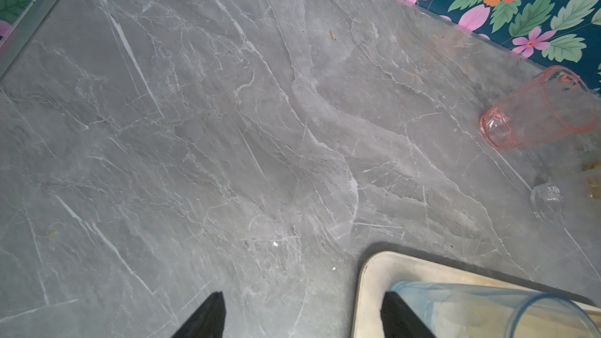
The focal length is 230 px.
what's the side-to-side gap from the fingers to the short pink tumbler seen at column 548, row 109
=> right: 28.5 cm
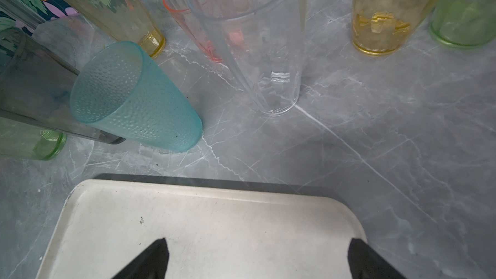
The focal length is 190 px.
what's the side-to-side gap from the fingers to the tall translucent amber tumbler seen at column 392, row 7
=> right: 12.7 cm
